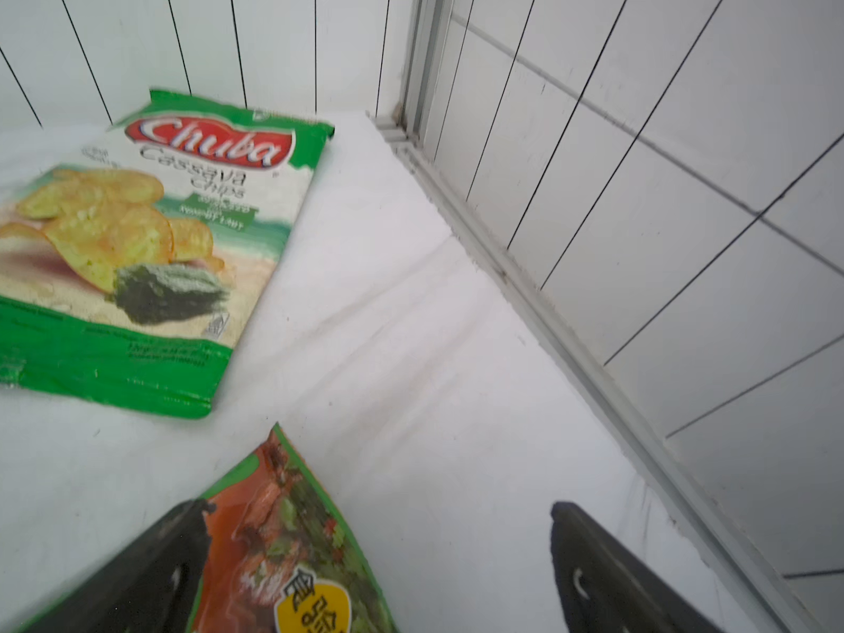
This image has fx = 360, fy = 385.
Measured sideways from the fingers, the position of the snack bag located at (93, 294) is 6 inches left.
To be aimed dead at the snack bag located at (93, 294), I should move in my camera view up.
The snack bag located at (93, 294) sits 8 inches from the camera.
